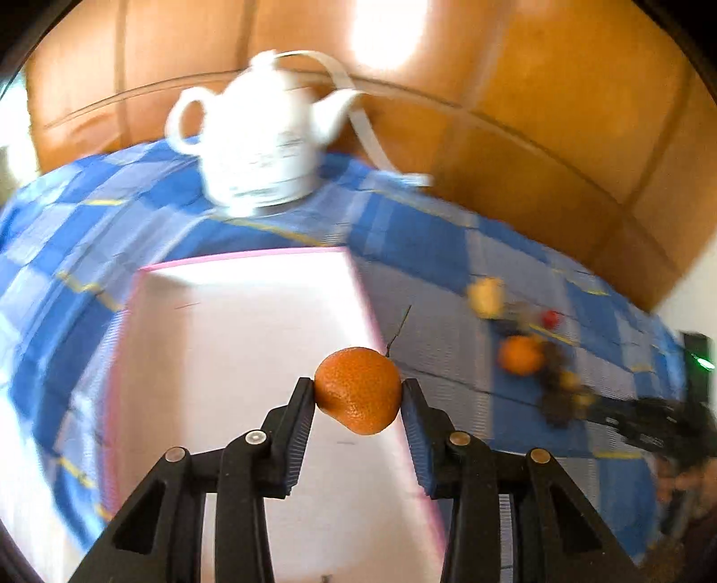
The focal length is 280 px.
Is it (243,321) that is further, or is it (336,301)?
(336,301)

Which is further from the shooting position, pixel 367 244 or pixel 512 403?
pixel 367 244

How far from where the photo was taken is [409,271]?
0.949 ft

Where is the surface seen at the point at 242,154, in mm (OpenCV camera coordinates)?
(-120, -167, 238)

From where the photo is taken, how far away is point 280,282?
24.1cm

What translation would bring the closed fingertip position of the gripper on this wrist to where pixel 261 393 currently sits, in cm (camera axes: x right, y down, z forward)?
(-6.7, 2.2, 5.1)

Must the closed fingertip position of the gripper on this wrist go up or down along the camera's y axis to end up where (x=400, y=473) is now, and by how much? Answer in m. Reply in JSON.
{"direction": "down", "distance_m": 0.062}

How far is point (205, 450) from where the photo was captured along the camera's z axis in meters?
0.147

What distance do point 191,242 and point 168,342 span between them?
0.126m

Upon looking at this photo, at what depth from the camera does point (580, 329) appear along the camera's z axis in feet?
1.016

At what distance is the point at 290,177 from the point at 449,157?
27.0cm

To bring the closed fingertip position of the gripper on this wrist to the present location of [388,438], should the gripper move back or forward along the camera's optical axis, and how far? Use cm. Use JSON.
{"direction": "forward", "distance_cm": 3.3}

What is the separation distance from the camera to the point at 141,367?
0.164 m

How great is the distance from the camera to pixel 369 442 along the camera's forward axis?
17.4 cm

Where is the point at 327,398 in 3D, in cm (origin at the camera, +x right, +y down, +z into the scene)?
(-1.1, 3.2, 10.1)

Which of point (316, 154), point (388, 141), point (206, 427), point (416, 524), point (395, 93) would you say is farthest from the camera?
point (388, 141)

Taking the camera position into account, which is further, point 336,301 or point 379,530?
point 336,301

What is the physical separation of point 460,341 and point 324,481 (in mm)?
174

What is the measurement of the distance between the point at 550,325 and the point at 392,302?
21.3 centimetres

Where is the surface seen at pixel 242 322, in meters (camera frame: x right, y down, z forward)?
(-0.093, 0.007, 0.212)

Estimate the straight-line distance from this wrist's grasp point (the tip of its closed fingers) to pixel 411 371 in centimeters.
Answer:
10.0

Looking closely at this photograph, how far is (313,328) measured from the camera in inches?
8.67

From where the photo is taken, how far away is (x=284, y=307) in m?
0.227

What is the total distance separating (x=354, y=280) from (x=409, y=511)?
17.5 centimetres

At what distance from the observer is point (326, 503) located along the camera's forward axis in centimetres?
14.4

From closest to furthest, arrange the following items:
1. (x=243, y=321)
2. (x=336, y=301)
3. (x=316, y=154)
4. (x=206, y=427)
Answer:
(x=206, y=427) < (x=243, y=321) < (x=336, y=301) < (x=316, y=154)

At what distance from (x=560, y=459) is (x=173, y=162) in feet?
2.327
